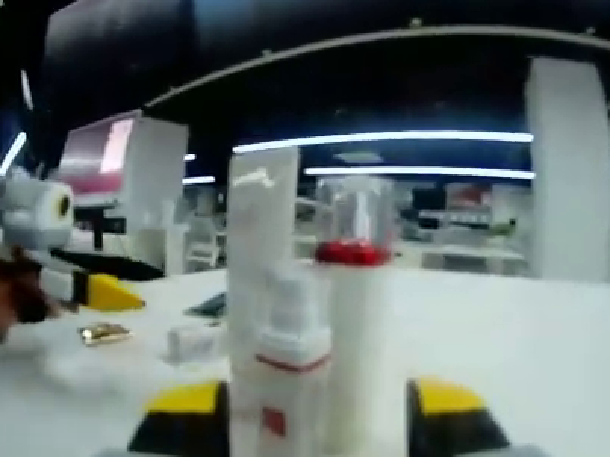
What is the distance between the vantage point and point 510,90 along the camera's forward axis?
291.3 centimetres

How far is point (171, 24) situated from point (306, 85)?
11.580 ft

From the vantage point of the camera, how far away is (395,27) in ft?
7.796

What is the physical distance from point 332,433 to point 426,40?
3.308 m

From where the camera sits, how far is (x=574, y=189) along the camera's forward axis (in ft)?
6.214

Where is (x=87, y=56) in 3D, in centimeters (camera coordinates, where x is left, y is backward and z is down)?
(64.1, -66.4, -51.3)

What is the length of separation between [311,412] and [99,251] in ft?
1.000

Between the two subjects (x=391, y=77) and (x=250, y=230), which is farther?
(x=391, y=77)

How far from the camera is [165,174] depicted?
461.0cm

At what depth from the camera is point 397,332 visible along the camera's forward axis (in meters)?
0.403

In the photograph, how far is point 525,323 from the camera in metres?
0.409

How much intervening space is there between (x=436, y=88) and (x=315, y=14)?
5.937 ft

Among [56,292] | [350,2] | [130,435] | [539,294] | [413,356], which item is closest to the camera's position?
[130,435]

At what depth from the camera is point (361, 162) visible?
556.7cm

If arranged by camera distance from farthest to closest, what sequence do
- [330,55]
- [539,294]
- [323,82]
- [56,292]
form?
[323,82], [330,55], [539,294], [56,292]

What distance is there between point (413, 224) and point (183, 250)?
11.910 ft

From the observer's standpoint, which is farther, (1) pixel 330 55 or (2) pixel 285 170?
(1) pixel 330 55

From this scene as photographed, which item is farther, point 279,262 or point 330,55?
point 330,55

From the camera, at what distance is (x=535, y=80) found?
6.956 ft

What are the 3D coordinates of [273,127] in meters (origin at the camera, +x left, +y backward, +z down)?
(0.534, -5.082, -1.675)

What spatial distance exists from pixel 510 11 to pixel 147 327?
3013 millimetres

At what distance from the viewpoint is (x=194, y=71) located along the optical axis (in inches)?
135.01

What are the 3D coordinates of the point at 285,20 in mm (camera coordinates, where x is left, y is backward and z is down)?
(202, -2496, -1944)
